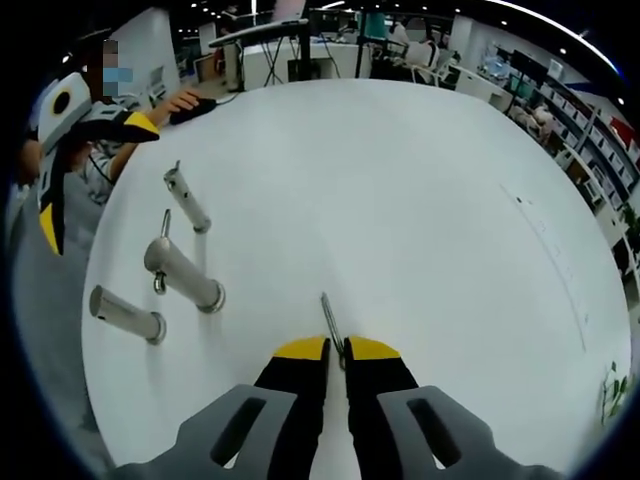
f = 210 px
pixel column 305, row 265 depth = 15 centimetres
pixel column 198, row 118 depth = 30 centimetres
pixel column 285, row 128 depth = 25 centimetres
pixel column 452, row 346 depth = 12 centimetres
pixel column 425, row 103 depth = 36 centimetres
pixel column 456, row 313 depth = 13 centimetres
